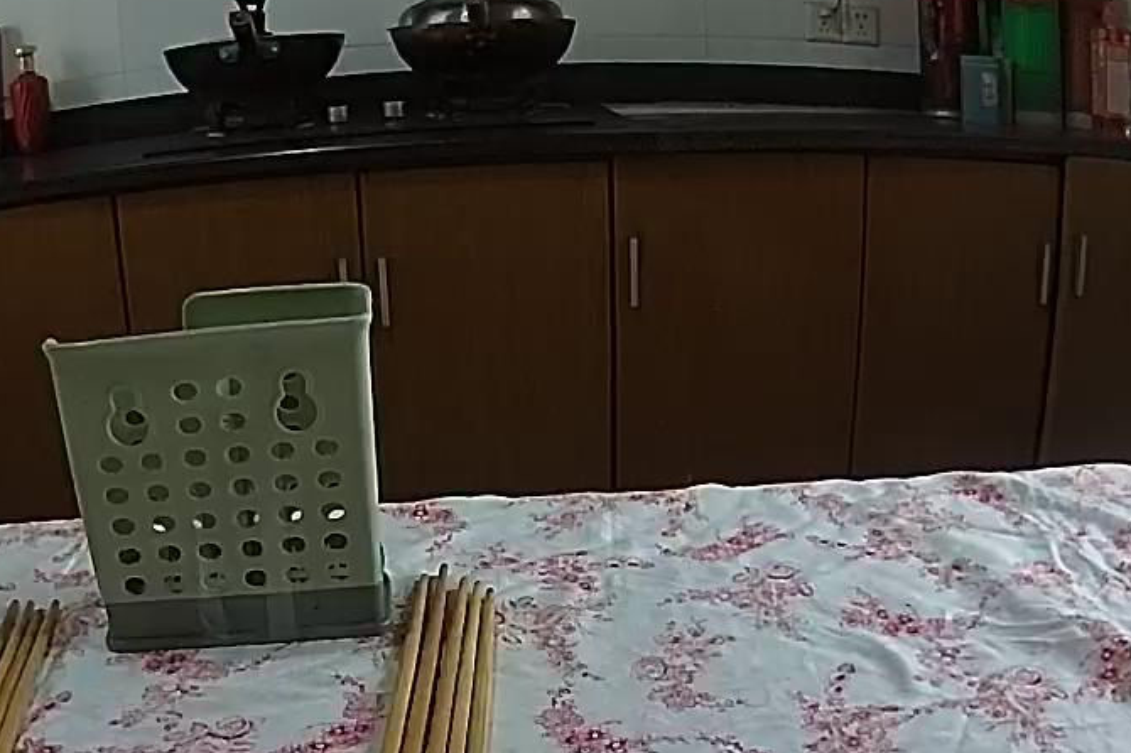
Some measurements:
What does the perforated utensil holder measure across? roughly 0.124 m
